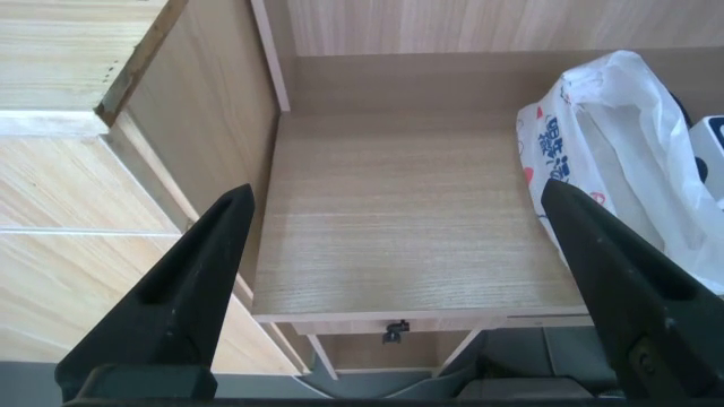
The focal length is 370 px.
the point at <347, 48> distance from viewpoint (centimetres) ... 67
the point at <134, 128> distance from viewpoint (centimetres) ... 26
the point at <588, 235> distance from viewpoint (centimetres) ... 10
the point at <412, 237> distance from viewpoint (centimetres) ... 47
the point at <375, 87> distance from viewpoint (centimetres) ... 63
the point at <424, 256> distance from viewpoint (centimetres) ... 46
